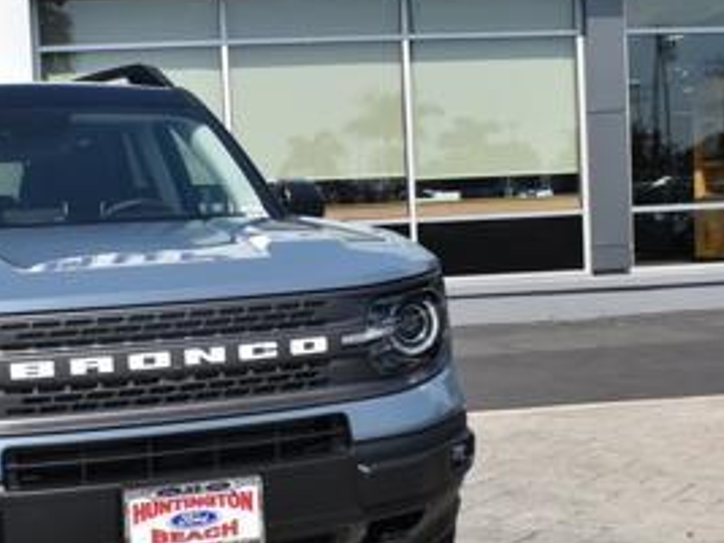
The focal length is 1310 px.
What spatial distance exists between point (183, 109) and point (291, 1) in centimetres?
898

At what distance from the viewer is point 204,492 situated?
3.25 meters

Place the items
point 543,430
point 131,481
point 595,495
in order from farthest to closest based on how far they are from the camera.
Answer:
point 543,430
point 595,495
point 131,481

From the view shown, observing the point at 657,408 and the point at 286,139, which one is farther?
the point at 286,139

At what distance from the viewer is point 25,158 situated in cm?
459

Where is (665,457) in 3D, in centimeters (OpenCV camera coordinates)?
(157, 97, 694)

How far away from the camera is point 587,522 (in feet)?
18.7

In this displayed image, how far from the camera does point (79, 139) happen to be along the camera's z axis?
4724 mm

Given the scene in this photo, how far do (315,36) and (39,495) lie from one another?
11194 mm

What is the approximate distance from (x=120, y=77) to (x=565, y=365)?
599cm

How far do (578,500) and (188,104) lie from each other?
8.40 ft

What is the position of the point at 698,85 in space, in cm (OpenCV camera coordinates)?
(372, -206, 1510)

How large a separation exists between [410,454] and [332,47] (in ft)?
35.4

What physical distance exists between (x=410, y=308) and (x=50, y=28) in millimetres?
10400

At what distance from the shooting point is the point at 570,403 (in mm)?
8875

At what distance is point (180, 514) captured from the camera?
323 centimetres

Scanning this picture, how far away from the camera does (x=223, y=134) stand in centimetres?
509

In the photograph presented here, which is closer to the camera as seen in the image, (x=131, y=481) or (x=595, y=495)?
(x=131, y=481)

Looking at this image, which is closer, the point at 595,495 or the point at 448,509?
the point at 448,509

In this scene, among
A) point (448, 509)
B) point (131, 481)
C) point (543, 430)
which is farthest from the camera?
point (543, 430)

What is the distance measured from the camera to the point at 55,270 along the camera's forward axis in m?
3.42

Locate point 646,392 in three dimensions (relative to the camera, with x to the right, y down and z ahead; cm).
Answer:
(195, 84, 922)

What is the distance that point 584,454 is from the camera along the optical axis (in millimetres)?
7080
